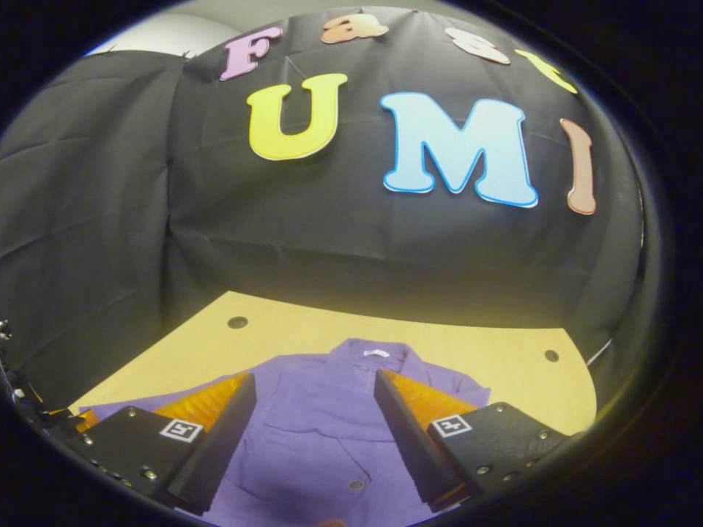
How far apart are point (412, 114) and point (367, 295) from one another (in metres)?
0.535

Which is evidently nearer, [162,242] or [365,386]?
[365,386]

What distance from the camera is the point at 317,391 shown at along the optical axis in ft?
1.164

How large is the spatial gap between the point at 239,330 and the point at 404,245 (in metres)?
0.469

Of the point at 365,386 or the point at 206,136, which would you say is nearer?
the point at 365,386

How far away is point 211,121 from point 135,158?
0.341 m

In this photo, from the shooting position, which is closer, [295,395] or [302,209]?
[295,395]

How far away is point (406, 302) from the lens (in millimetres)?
590

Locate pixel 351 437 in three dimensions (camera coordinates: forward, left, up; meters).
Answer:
(0.261, -0.015, -0.294)

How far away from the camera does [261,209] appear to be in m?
0.622

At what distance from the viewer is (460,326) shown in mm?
568

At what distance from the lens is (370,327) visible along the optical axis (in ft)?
1.862

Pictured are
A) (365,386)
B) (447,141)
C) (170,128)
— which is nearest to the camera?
(365,386)

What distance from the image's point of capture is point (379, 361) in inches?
17.54

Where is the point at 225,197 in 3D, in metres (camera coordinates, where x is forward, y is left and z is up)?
(0.638, 0.391, 0.244)

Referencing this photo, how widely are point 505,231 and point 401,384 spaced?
0.506 meters

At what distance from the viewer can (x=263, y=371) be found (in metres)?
0.380

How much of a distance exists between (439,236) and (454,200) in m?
0.101

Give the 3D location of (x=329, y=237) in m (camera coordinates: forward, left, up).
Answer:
(0.597, 0.054, 0.076)

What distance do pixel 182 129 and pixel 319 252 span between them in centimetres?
78.7

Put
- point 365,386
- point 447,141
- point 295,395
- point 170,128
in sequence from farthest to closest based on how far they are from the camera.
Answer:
point 170,128 > point 447,141 > point 365,386 > point 295,395

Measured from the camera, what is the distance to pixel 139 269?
66.9cm

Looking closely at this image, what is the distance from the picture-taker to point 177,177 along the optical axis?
0.664 meters
